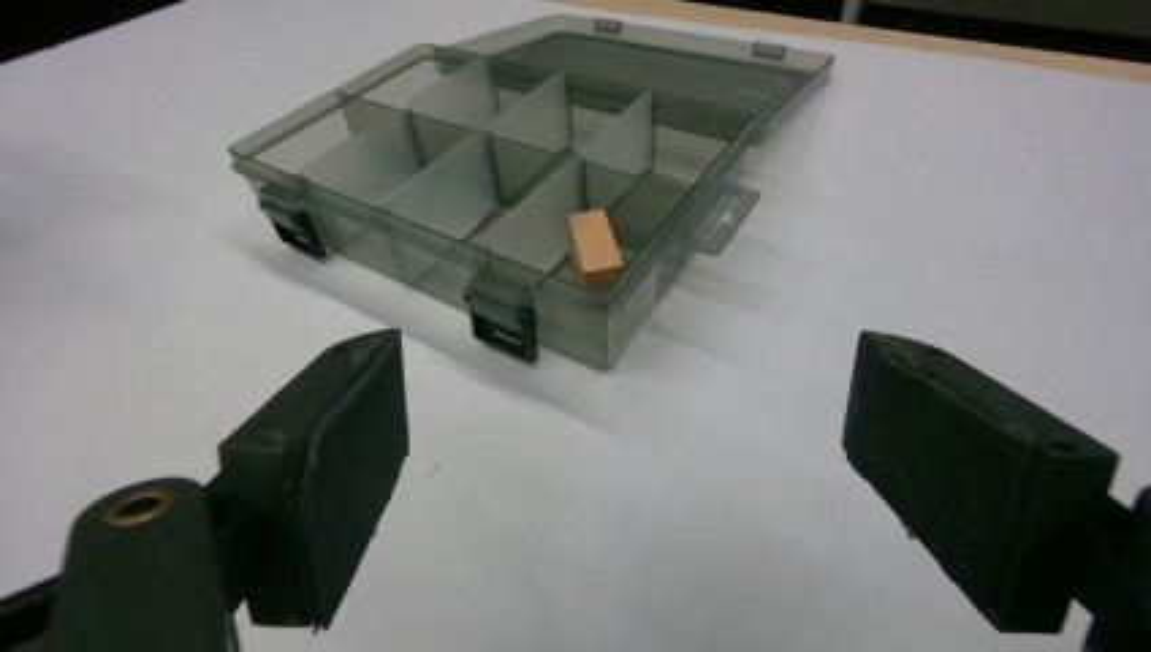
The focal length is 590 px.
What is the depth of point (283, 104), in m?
0.381
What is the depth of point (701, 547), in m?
0.168
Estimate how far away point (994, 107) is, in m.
0.324
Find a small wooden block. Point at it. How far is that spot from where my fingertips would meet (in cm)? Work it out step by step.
Where the fingertips would meet: pixel (621, 359), depth: about 11.2 cm
Small wooden block: pixel (598, 262), depth: about 21.5 cm
Forward = object depth - fingertip depth = 21.5 - 11.2 = 10.3 cm
Right of the fingertips: about 0.0 cm
Down from the fingertips: about -2.9 cm
Straight-line distance = sqrt(forward^2 + right^2 + down^2) = sqrt(10.3^2 + 0.0^2 + (-2.9)^2) = 10.7 cm
